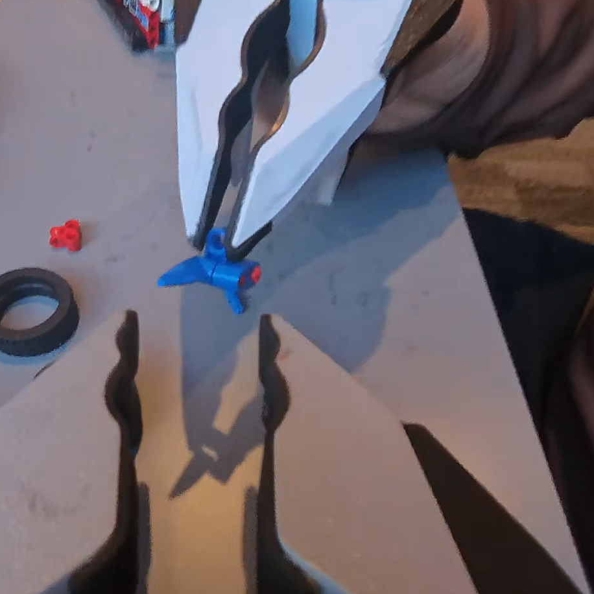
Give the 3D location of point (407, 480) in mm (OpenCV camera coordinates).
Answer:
(17, 30, 84)

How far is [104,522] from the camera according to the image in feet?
0.221

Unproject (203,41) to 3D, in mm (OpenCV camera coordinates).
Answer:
(-31, -77, 172)

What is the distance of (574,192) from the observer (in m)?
1.529

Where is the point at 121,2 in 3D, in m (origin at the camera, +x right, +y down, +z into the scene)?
(-0.136, -0.216, 0.408)

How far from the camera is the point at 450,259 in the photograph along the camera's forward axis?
0.290 meters

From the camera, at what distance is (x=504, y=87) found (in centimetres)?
31.4

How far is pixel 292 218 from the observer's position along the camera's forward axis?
0.966 ft

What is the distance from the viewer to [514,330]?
0.383 meters

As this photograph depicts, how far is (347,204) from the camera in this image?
30.8cm

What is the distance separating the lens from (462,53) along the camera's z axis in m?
0.277

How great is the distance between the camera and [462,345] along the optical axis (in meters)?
0.254
